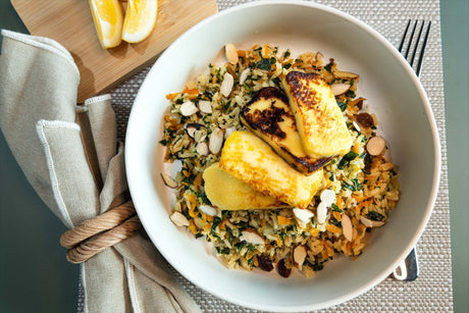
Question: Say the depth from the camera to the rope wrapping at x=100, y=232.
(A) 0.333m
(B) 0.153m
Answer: A

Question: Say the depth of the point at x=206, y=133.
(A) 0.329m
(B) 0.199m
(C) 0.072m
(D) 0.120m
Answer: A

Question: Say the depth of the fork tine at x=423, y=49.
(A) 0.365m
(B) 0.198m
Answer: A

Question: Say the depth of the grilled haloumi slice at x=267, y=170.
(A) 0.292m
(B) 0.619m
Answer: A

